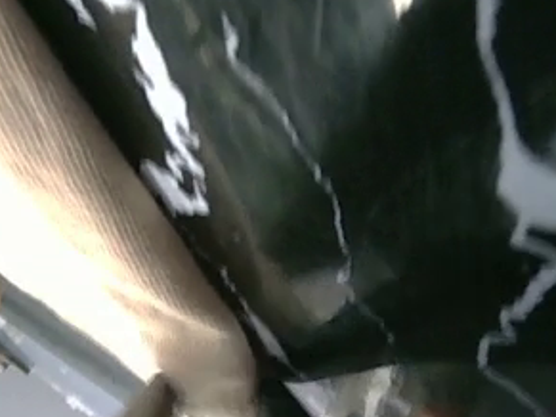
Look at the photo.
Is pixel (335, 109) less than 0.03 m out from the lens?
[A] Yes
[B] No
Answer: B
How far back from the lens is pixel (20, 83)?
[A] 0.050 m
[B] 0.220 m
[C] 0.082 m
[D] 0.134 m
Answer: C
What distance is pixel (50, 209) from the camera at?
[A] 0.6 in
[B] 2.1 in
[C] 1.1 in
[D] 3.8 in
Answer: D
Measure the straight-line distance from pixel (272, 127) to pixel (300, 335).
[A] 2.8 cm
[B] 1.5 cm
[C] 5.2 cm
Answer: C
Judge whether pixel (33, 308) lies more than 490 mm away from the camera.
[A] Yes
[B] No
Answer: B
